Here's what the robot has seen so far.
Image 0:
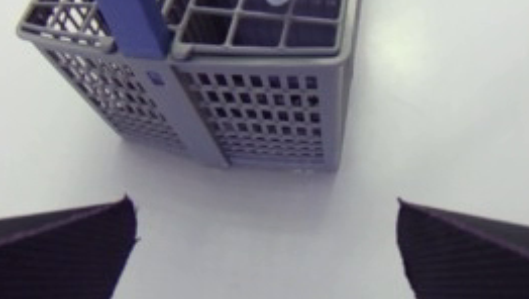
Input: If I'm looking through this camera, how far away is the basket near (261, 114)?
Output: Approx. 0.194 meters.
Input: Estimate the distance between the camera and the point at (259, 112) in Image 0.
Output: Approx. 0.192 meters.
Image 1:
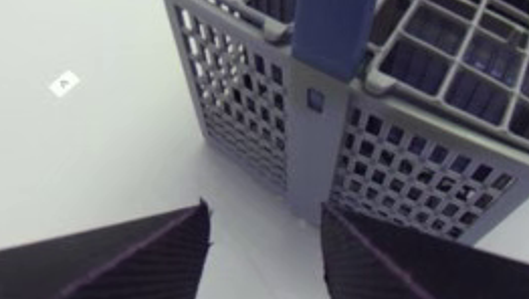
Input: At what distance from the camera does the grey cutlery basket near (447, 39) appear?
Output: Approx. 0.128 meters.
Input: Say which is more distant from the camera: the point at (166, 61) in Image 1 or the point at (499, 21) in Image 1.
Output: The point at (166, 61) in Image 1.
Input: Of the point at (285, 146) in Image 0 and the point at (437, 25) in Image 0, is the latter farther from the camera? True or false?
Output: True.
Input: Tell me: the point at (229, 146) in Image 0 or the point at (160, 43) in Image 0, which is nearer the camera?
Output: The point at (160, 43) in Image 0.
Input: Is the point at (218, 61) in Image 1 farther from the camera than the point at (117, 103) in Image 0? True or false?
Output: False.
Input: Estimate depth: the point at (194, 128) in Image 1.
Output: Approx. 0.253 meters.
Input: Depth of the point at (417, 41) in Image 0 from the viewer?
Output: Approx. 0.289 meters.
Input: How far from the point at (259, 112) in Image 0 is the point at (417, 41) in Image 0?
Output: Approx. 0.153 meters.
